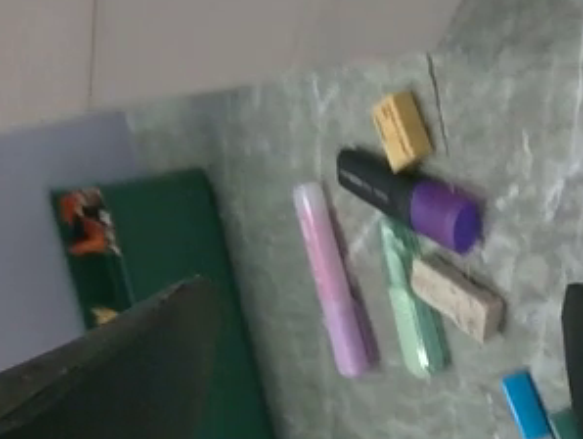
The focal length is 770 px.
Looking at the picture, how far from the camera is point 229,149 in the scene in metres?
0.576

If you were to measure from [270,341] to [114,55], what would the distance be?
1.234 feet

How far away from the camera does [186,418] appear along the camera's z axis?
0.135 meters

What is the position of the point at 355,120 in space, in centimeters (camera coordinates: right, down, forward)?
(3.5, -5.3, 41.3)

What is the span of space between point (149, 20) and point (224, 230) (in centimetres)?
37.9

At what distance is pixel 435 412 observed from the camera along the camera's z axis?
0.418m

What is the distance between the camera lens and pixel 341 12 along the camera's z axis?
0.291 meters

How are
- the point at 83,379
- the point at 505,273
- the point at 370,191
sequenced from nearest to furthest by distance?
1. the point at 83,379
2. the point at 505,273
3. the point at 370,191

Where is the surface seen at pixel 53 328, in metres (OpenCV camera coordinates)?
(-0.238, 0.110, 0.831)

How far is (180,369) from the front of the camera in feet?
0.428

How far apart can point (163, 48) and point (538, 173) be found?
0.495ft

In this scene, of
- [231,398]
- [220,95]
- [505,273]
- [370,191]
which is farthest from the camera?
[231,398]

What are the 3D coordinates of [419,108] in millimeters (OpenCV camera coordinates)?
(61, -52, 359)

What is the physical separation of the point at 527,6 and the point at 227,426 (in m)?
0.442

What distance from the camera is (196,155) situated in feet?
2.112

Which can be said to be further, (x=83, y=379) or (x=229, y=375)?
(x=229, y=375)

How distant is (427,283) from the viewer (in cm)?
37.2

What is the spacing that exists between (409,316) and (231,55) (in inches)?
6.79

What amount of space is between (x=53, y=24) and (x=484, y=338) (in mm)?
218

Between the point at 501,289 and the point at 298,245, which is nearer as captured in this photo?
the point at 501,289

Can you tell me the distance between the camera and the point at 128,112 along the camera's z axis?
2.577 feet

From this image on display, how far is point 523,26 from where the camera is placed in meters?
0.287
